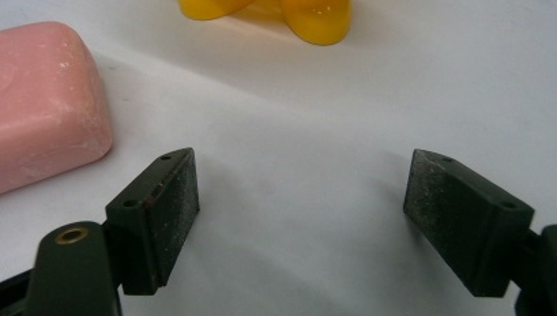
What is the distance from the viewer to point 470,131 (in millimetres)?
119

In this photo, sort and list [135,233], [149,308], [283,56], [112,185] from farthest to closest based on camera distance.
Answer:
[283,56], [112,185], [149,308], [135,233]

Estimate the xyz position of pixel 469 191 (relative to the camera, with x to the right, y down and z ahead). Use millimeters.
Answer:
(43, 8, 67)

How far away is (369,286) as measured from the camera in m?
0.092

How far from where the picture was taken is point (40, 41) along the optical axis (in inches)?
3.95

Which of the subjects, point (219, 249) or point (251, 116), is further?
point (251, 116)

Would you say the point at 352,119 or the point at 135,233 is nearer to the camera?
the point at 135,233

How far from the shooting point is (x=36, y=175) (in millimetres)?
99

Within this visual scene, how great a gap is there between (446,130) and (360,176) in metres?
0.043

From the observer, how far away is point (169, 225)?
70 mm

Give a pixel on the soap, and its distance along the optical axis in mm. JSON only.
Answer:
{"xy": [38, 105], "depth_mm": 89}

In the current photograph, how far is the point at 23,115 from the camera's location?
88 mm

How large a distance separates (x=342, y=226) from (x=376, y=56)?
3.28 inches

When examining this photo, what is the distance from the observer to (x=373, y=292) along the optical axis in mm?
91

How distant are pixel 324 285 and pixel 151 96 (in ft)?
0.331

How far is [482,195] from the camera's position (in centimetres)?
6.4

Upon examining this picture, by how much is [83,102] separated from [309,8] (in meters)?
0.100

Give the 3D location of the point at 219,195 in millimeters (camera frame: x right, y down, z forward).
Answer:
(-21, 13, 105)
